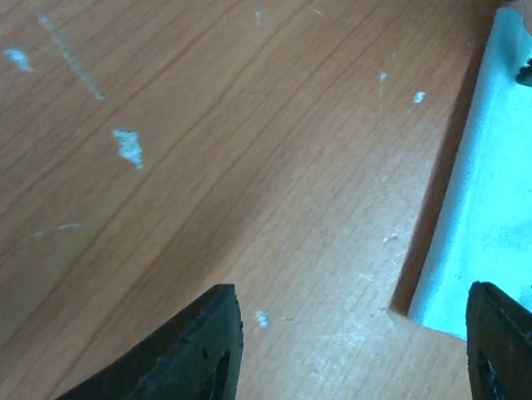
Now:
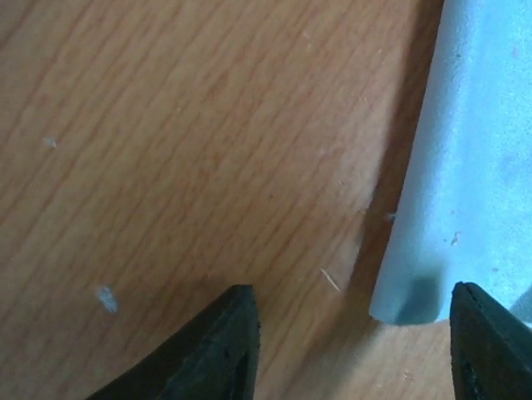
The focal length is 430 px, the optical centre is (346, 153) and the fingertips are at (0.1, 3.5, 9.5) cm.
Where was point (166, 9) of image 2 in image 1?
[316, 150]
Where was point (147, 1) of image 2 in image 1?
[307, 145]
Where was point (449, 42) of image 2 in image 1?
[464, 165]
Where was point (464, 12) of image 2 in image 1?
[473, 150]
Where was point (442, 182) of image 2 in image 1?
[457, 241]
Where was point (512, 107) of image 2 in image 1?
[489, 206]
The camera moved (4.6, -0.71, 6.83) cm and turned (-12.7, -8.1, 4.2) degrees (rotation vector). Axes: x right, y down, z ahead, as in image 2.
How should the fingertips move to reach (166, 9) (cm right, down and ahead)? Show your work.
Same point in image 1: (316, 150)
Lens distortion: small
With the camera's turn undone = (316, 150) rotated by (12.7, 8.1, -4.2) degrees = (373, 53)
Disparity in x = 373 - 166 = 207 px
Pixels from centre = 373 - 346 = 27 px
Depth = (focal length · move right - pixels from centre · move ahead) / disparity = (430 · 4.6 - 27 · 6.83) / 207 = (1978 - 184.41) / 207 = 1793.59 / 207 = 8.7 cm
Right of the camera = (x - centre x) · depth / focal length = (166 - 346) · 8.7 / 430 = -3.6 cm
Down from the camera = (y - centre y) · depth / focal length = (9 - 153) · 8.7 / 430 = -2.9 cm
Offset = (right, down, depth) - fingertips = (-3.6, -2.9, 8.7) - (0.1, 3.5, 9.5) = (-3.7, -6.4, -0.8) cm
Would closing now pinch that exact spot? no
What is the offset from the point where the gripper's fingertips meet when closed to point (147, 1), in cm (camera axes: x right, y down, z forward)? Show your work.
Same point in image 1: (307, 145)
Lens distortion: small
With the camera's turn undone = (307, 145) rotated by (12.7, 8.1, -4.2) degrees = (364, 48)
Disparity in x = 364 - 147 = 217 px
Pixels from centre = 364 - 346 = 18 px
Depth = (focal length · move right - pixels from centre · move ahead) / disparity = (430 · 4.6 - 18 · 6.83) / 217 = (1978 - 122.94) / 217 = 1855.06 / 217 = 8.5 cm
Right of the camera = (x - centre x) · depth / focal length = (147 - 346) · 8.5 / 430 = -3.9 cm
Down from the camera = (y - centre y) · depth / focal length = (1 - 153) · 8.5 / 430 = -3.0 cm
Offset = (right, down, depth) - fingertips = (-3.9, -3.0, 8.5) - (0.1, 3.5, 9.5) = (-4.0, -6.5, -1.0) cm
Would closing now pinch that exact spot? no
